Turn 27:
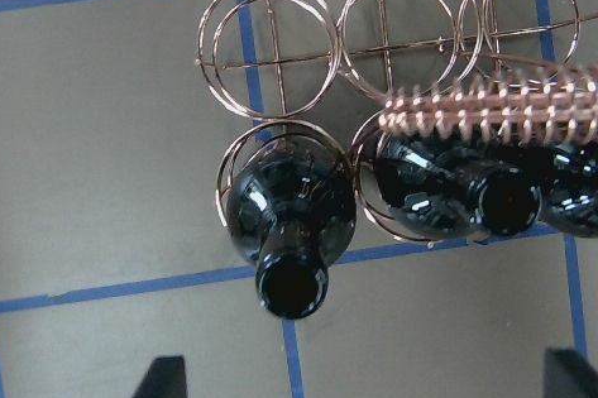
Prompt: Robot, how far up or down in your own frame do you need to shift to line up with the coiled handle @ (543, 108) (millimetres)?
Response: Jog 69 mm up.

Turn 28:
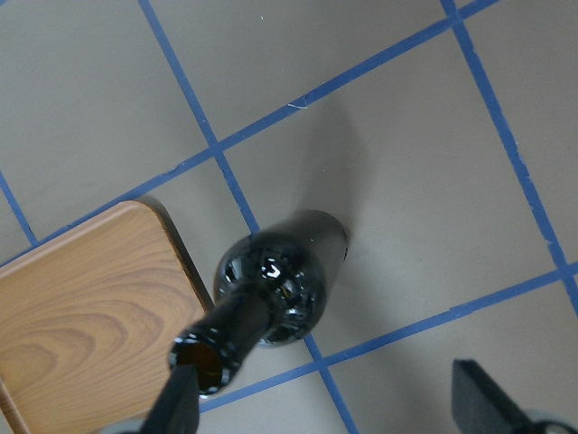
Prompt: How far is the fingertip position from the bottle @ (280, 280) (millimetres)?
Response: The gap is 78 mm.

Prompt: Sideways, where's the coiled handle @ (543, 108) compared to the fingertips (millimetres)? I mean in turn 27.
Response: Looks like 46 mm right.

